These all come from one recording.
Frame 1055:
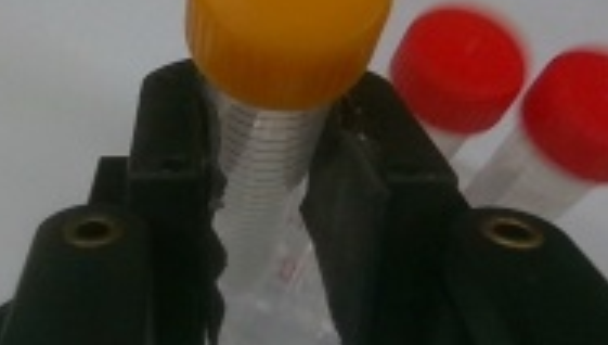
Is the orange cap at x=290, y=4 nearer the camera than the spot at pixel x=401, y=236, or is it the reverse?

The closer one is the orange cap at x=290, y=4.

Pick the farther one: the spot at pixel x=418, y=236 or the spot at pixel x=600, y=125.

That would be the spot at pixel x=600, y=125.

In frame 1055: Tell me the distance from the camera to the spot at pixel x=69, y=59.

It's roughly 25.2 cm from the lens.

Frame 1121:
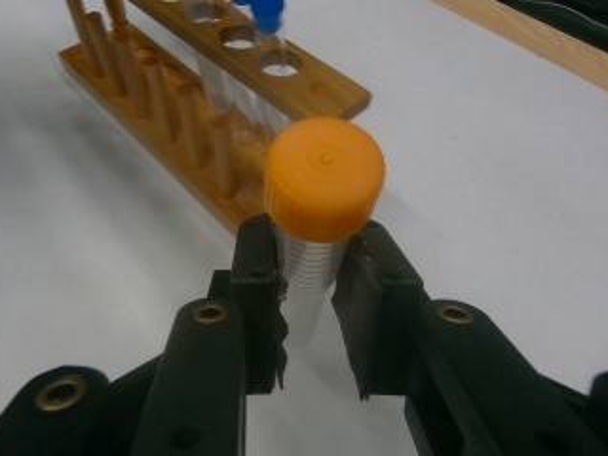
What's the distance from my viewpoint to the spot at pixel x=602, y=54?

The camera is 42.8 cm from the spot at pixel x=602, y=54.

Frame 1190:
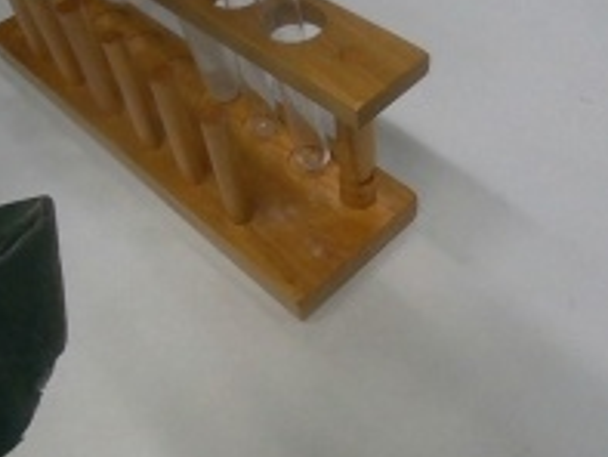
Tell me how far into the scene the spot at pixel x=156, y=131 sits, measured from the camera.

I'd estimate 28.5 cm.

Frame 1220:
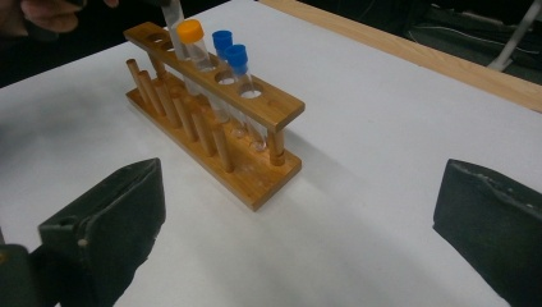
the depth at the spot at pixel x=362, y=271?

It's about 21.5 cm away.

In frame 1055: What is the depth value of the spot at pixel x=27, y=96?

Somewhere near 24.2 cm.

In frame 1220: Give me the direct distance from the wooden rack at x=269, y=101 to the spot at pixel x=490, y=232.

Roughly 17.4 cm.

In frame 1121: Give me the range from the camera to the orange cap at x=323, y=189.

I'd estimate 5.6 cm.

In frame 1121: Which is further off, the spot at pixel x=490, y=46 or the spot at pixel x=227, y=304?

It's the spot at pixel x=490, y=46.

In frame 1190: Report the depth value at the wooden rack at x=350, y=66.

20.9 cm or so.

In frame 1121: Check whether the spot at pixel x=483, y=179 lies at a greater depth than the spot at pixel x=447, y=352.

Yes.

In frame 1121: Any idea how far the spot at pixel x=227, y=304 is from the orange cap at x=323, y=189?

Best guess: 3.0 cm.

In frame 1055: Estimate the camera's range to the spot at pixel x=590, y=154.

11.8 cm, roughly.

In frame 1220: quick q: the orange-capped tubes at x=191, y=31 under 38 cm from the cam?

Yes.

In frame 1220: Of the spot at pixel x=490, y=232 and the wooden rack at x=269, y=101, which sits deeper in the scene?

The wooden rack at x=269, y=101 is further away.

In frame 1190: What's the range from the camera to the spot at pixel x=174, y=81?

That's 23.6 cm.

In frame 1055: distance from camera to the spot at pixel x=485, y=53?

Roughly 12.0 cm from the viewpoint.

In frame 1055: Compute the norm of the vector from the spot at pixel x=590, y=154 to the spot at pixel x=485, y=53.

Looks like 2.2 cm.

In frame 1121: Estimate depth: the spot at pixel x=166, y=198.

The spot at pixel x=166, y=198 sits about 25.5 cm away.

